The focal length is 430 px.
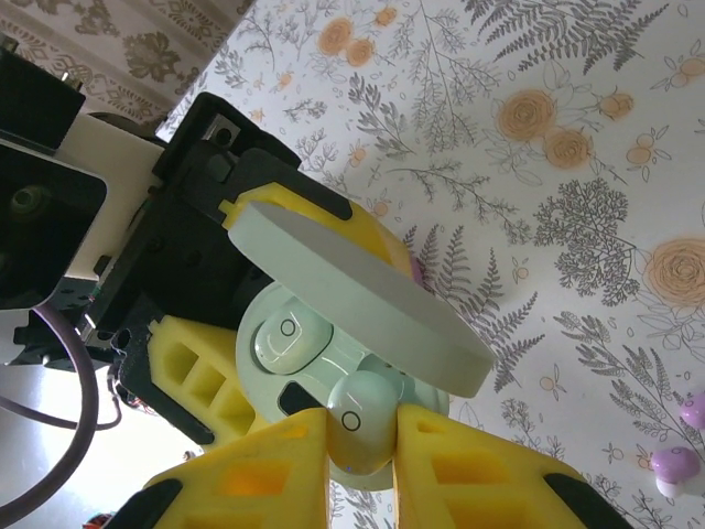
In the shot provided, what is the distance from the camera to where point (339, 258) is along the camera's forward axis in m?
0.078

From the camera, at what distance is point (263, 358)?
10.7cm

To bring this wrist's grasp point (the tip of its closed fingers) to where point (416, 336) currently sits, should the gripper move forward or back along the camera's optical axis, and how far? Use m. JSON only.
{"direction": "back", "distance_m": 0.026}

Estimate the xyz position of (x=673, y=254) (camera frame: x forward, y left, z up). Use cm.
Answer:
(25.3, -18.9, 0.6)

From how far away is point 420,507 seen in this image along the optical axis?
0.056 m

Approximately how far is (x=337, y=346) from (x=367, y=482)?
0.098ft

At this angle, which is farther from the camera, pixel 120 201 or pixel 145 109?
pixel 145 109

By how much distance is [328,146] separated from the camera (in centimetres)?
40.2

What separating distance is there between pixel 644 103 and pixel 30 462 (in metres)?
0.743

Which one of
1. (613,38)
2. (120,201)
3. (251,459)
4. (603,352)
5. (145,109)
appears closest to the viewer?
(251,459)

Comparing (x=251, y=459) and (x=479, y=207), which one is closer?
(x=251, y=459)

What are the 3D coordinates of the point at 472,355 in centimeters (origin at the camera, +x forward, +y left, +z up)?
(7.1, -1.9, -1.5)

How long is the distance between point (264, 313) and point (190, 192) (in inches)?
1.98

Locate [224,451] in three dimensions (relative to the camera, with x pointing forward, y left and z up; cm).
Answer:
(7.1, 2.2, -3.1)

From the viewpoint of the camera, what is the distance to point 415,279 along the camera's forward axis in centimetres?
32.4

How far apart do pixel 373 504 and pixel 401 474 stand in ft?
0.932

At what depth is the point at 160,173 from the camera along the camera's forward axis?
0.143 metres

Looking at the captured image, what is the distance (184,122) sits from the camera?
0.467ft

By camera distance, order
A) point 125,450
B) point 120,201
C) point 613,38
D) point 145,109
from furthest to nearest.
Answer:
point 145,109 → point 125,450 → point 613,38 → point 120,201

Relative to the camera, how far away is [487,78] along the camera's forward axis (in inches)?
13.15

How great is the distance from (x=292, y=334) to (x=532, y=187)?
0.830 feet

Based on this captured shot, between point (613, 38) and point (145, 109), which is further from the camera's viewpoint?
point (145, 109)

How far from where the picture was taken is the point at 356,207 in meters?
0.120

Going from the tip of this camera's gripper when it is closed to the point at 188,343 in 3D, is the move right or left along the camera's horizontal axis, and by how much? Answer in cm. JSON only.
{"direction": "left", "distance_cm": 4.9}

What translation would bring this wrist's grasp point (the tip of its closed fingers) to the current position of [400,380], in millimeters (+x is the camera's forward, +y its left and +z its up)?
(3, -9, 9)

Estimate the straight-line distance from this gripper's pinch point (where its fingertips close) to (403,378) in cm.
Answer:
1.4

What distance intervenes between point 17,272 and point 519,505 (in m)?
0.118
